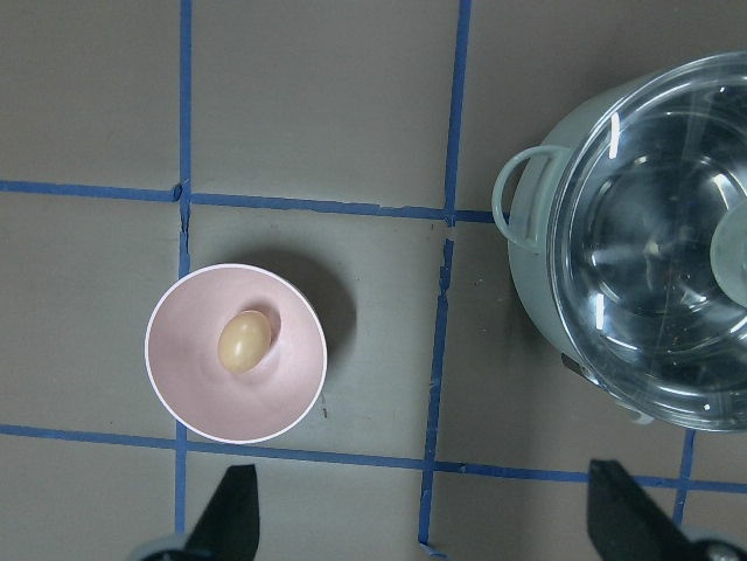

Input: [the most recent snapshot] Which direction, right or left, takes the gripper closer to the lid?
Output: Right.
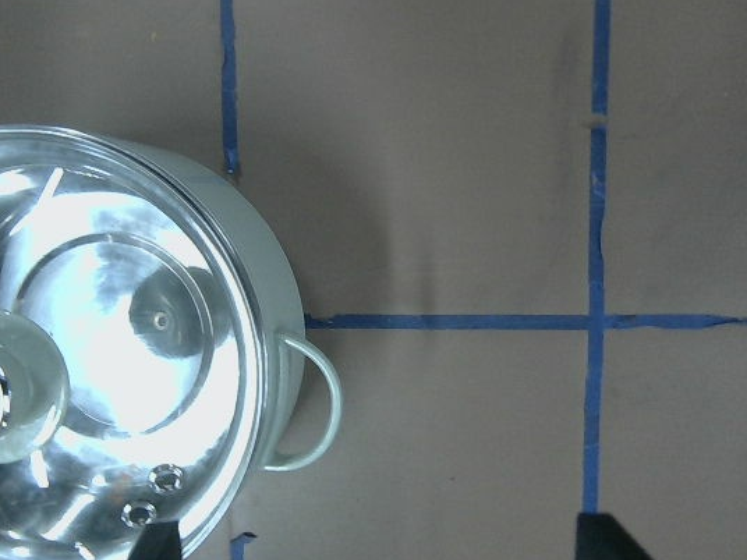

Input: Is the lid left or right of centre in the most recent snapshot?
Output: Left.
